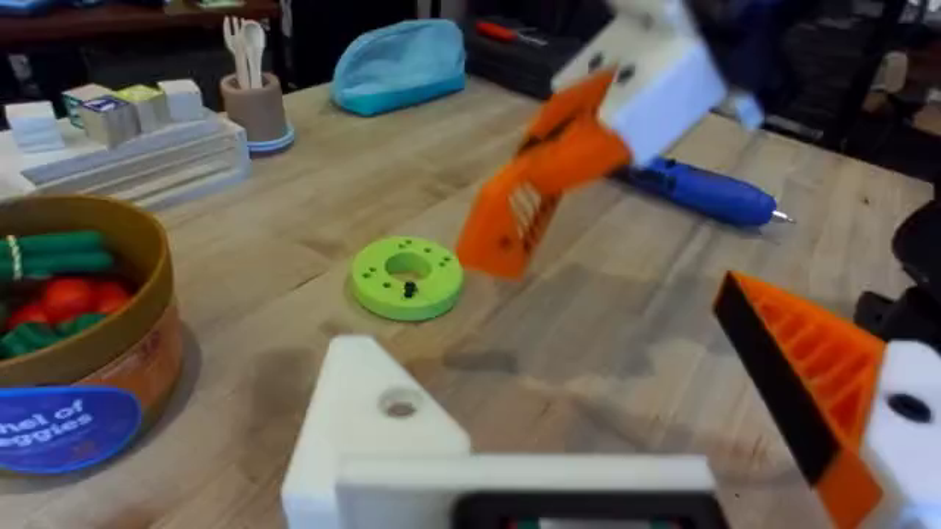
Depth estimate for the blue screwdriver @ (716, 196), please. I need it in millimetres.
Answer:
I'd estimate 562 mm.
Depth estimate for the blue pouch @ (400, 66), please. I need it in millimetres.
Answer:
I'd estimate 708 mm.
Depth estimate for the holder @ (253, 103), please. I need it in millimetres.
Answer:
I'd estimate 547 mm.
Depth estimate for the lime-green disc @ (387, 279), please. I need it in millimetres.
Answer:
I'd estimate 412 mm.
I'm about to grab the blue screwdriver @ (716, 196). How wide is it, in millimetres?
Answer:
It's about 43 mm across.
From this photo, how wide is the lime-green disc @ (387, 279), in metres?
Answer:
That'd be about 0.086 m.
